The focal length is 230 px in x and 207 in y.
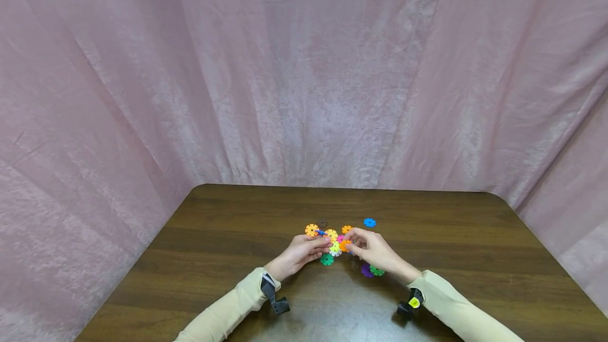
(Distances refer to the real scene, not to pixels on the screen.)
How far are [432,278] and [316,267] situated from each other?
0.812 ft

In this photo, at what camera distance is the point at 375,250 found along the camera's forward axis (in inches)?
18.07

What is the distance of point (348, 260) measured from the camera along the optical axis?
549 mm

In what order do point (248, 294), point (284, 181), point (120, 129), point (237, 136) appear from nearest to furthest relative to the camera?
point (248, 294) < point (120, 129) < point (237, 136) < point (284, 181)

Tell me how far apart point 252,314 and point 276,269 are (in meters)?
0.11

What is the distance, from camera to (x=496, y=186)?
2.350 feet

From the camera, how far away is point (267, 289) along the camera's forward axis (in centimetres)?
41.1

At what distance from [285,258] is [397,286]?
0.830 ft

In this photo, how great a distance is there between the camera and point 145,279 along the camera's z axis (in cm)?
53.6

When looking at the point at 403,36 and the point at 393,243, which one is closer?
the point at 403,36

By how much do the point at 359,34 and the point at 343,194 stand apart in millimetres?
491

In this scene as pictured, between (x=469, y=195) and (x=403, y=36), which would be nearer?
(x=403, y=36)

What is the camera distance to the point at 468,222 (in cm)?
62.8

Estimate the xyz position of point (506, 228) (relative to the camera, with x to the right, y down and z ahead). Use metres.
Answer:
(0.529, 0.171, 0.608)

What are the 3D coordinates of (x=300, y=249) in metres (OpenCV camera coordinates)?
(-0.014, 0.185, 0.482)

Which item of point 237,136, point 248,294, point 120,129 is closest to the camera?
point 248,294

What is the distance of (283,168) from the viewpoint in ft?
2.43

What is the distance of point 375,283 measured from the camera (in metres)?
0.51

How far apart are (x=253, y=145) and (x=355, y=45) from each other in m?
0.39

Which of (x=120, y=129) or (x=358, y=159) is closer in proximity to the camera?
(x=120, y=129)

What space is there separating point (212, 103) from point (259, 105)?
0.424 ft

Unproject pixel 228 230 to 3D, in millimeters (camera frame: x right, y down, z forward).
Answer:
(-221, 190, 648)

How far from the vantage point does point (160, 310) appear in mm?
477
